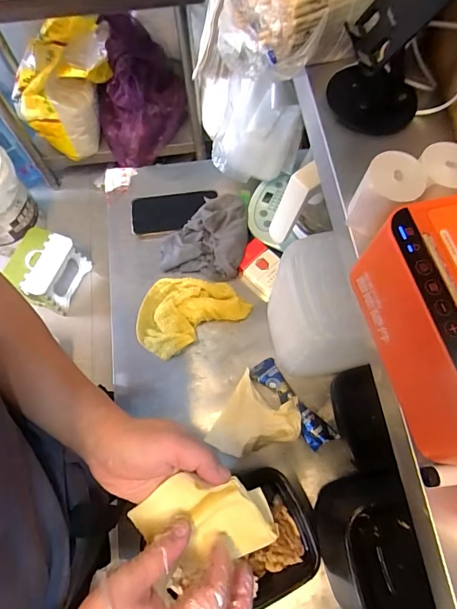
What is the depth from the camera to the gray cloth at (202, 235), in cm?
66.5
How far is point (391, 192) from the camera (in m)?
0.316
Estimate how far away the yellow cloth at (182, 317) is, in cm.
62.7
